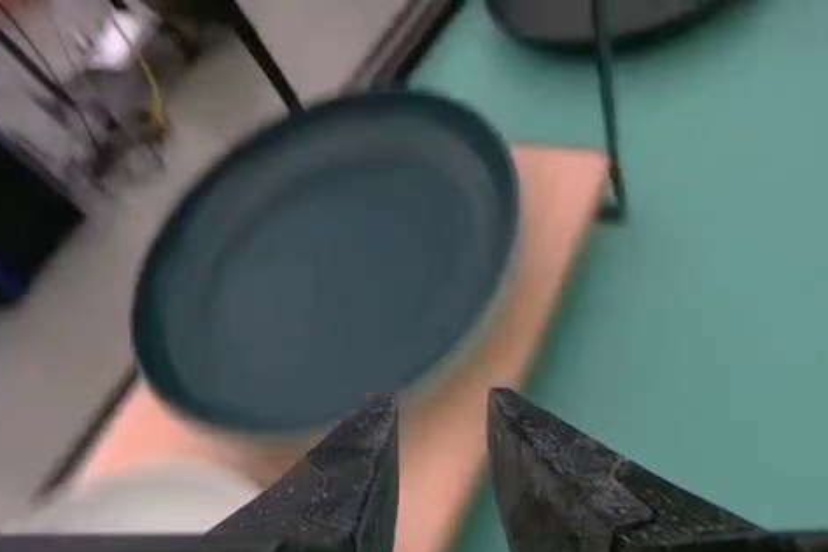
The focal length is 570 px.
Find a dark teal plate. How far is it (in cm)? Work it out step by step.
Location: (321, 274)
Opposite edges: (137, 350), (515, 175)
Size in the image = √((515 − 137)² + (350 − 175)²) = 417 px
Physical size ≈ 20.0 cm
Depth = focal length × physical size / size in the image = 570 × 20.0 / 417 = 27.3 cm
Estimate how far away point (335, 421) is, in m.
0.231
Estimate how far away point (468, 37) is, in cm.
44.9
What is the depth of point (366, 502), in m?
0.065
